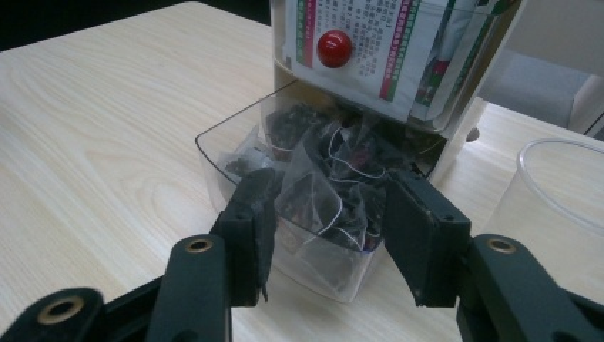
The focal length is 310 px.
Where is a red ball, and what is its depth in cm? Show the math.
Position in the image: (334, 44)
Opposite edges: (321, 62), (347, 36)
Size in the image = sqrt((347 - 321)**2 + (62 - 36)**2) = 37 px
Real size ~ 1.7 cm
Distance from the camera = focal length * real size / size in the image = 310 * 1.7 / 37 = 14.2 cm
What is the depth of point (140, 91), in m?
0.36
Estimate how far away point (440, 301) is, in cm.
7.6
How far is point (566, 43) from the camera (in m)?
1.14
